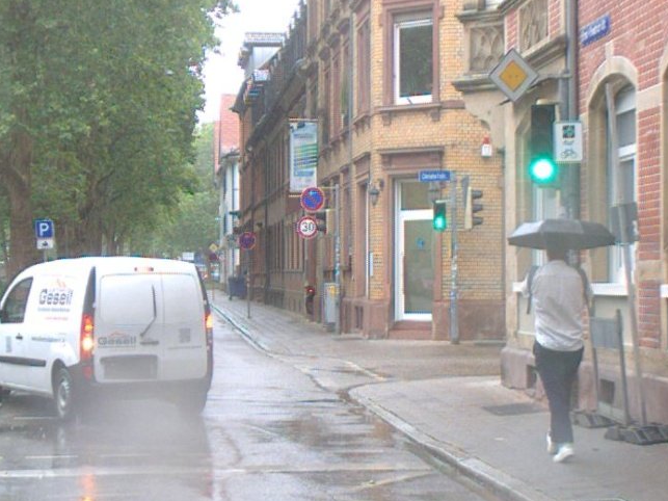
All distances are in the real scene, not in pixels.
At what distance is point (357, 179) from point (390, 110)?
3.85m

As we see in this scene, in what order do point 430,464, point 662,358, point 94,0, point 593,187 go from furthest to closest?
point 94,0 → point 593,187 → point 662,358 → point 430,464

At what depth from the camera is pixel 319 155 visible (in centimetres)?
5036

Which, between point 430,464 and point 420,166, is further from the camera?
point 420,166

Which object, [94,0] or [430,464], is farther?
[94,0]

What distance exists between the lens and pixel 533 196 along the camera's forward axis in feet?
70.2

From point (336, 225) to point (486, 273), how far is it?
36.4 feet

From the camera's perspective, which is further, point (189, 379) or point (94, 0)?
point (94, 0)

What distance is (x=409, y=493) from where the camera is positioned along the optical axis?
41.1 feet

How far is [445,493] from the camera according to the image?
1242 cm

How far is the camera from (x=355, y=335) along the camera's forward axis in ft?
127

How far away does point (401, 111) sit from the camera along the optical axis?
37.0 m

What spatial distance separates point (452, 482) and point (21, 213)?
35.4m

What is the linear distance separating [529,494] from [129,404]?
7.58 meters

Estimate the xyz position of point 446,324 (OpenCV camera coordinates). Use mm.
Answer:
(2388, 1522, 36095)

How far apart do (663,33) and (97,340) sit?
6.96 m

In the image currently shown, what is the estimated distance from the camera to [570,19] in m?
18.7

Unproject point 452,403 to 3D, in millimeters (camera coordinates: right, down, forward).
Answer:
(1402, 1729, 19967)

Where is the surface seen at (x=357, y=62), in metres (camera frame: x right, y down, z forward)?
(0.56, -4.31, 40.67)

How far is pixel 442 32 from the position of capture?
1429 inches

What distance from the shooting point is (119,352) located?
1862 centimetres

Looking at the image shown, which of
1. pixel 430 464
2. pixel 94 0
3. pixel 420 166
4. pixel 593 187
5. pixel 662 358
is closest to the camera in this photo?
pixel 430 464

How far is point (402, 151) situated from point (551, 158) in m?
18.9
